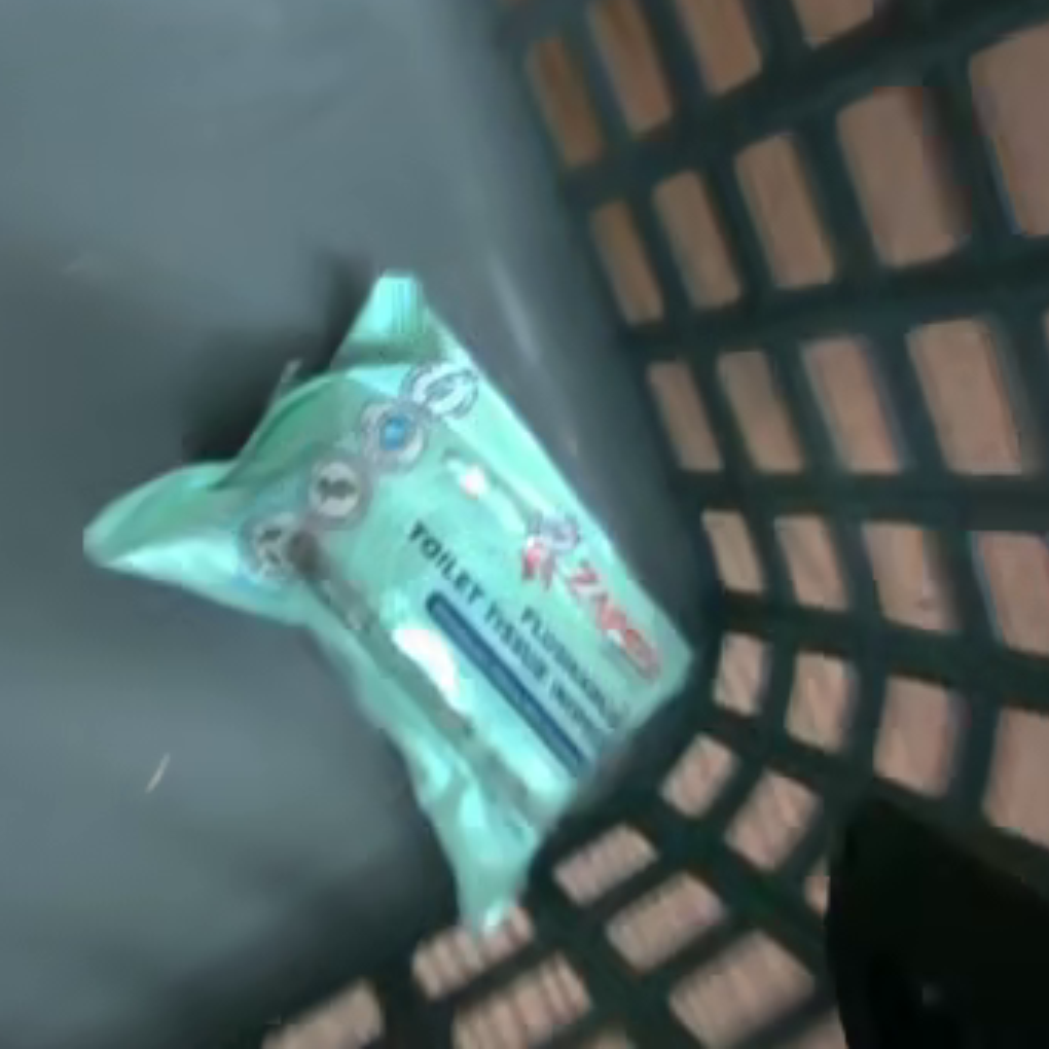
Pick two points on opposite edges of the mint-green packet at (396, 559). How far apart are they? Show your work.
True size ≈ 9.7 cm
Endpoints: (256, 423), (610, 767)
Size in the image = sqrt((610 - 256)^2 + (767 - 423)^2) = 494 px
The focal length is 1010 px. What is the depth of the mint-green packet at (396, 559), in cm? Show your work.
Distance from the camera = focal length * true size / size in the image = 1010 * 9.7 / 494 = 19.8 cm
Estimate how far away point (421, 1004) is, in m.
0.197
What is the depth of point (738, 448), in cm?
20.4
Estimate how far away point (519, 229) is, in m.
0.219
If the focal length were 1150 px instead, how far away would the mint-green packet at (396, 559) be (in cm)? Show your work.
Distance from the camera = focal length * true size / size in the image = 1150 * 9.7 / 494 = 22.6 cm
